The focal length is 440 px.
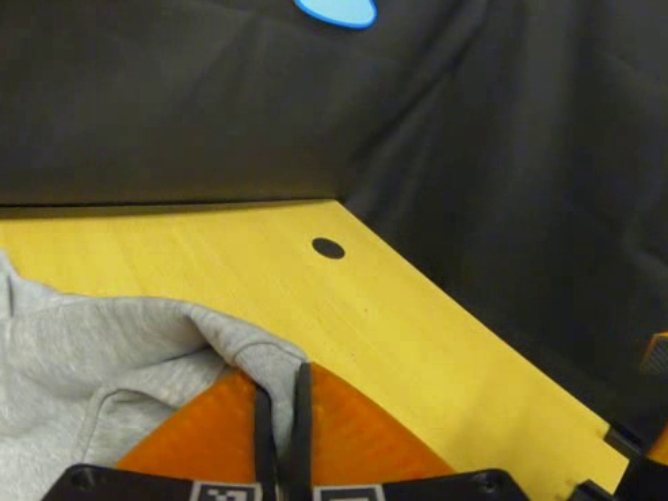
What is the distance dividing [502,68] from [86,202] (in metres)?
0.735

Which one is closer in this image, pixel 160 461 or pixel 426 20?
pixel 160 461

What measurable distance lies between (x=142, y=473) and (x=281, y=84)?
1.725 ft

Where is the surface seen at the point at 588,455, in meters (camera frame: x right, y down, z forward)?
(0.325, 0.309, 0.422)

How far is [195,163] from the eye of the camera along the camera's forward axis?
0.505 m

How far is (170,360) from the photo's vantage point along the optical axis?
6.80 inches

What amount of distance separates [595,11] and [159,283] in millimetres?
844

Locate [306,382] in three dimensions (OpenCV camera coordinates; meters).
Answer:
(-0.008, 0.047, 0.129)

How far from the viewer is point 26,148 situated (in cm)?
35.6

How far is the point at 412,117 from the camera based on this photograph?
0.751 metres

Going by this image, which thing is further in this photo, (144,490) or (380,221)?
(380,221)

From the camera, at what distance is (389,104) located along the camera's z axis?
0.654 meters

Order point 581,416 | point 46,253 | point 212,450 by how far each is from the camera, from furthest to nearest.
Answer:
point 581,416 → point 46,253 → point 212,450

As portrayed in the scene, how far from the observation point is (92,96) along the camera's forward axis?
0.368 metres

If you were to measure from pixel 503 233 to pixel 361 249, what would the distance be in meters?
0.323

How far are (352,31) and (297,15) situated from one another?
3.89 inches

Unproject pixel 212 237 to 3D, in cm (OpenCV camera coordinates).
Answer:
(-15.7, -1.7, 54.5)

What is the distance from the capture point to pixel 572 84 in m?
0.648

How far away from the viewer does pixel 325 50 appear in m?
0.515

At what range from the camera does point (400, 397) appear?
43.4cm

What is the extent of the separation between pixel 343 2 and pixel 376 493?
58.2 cm

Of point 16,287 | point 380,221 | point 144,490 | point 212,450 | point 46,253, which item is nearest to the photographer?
point 144,490

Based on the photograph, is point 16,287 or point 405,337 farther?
point 405,337
